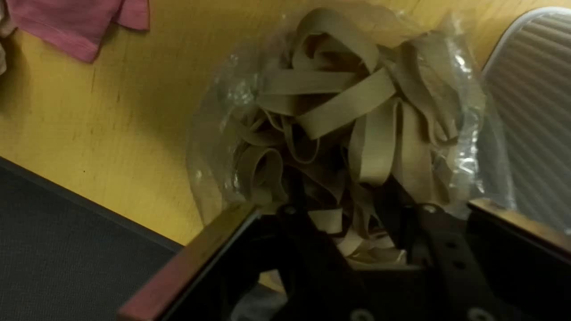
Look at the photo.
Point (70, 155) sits 403 mm from the camera.
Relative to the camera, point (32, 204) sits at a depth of 444 mm.
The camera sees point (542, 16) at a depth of 222 mm.
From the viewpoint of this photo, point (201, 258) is 96 mm away.
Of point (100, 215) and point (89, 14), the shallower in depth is point (89, 14).
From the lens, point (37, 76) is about 361 mm away.
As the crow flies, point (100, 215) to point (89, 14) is 263 mm.
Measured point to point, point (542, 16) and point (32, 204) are 584 mm apart.
